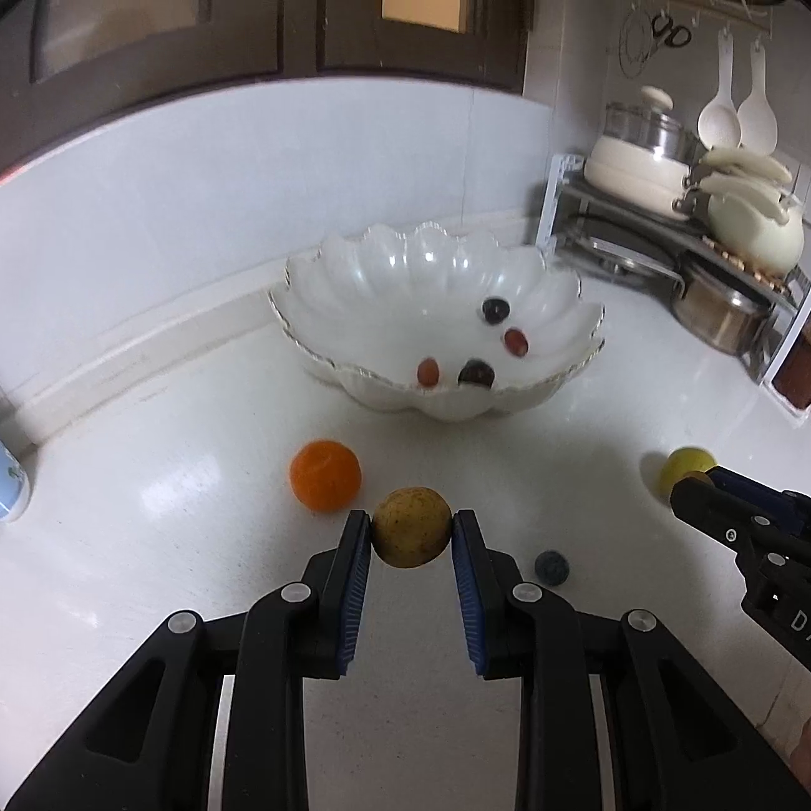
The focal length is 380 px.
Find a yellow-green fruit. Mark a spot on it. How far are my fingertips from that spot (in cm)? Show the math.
Where the fingertips would meet: at (409, 524), depth ~ 13.1 cm
Yellow-green fruit: at (413, 516), depth ~ 11.5 cm
Ahead = object depth - fingertip depth = 11.5 - 13.1 = -1.6 cm
Right of the fingertips ~ 0.1 cm
Down from the fingertips ~ -0.6 cm
Distance = sqrt(ahead**2 + right**2 + down**2) = sqrt((-1.6)**2 + 0.1**2 + (-0.6)**2) = 1.7 cm
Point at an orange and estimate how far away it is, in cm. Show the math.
Pixel: (326, 477)
Edge pixels: (300, 450), (350, 501)
Size in the image = sqrt((350 - 300)**2 + (501 - 450)**2) = 71 px
Physical size ~ 4.3 cm
Distance from the camera = focal length * physical size / size in the image = 380 * 4.3 / 71 = 23.0 cm
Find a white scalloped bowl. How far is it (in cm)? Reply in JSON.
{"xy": [385, 299], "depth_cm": 38.8}
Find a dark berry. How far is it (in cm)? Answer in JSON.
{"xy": [551, 567], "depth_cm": 20.2}
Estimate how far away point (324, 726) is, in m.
0.15
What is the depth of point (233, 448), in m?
0.27
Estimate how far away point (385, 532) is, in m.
0.12
